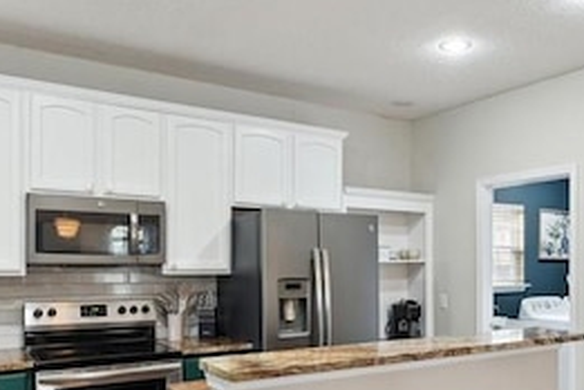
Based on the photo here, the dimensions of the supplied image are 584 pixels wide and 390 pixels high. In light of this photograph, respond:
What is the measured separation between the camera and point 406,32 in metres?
3.57

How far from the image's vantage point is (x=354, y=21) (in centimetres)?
346

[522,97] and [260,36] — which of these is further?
[522,97]

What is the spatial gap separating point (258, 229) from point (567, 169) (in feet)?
6.97

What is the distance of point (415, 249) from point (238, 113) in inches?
75.0

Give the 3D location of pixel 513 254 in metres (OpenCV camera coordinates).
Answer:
(2.46, 0.66, 6.48)

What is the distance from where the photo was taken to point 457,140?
5.06 meters

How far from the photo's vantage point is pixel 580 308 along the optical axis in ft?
12.6

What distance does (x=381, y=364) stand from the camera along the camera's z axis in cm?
222

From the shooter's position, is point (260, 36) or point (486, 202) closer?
point (260, 36)

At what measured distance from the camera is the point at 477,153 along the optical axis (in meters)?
4.84

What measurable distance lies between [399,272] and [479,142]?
137cm

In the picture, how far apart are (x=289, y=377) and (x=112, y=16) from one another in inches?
93.1

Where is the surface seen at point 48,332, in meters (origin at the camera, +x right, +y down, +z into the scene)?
(-1.43, 0.85, 3.90)

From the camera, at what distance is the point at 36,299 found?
402cm

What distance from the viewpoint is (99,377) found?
344 cm

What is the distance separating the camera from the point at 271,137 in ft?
14.9

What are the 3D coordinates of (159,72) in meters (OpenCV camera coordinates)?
(-0.86, -0.81, 4.56)

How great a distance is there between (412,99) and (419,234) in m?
1.18

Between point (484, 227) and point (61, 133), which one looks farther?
point (484, 227)

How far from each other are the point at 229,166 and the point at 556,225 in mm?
4272
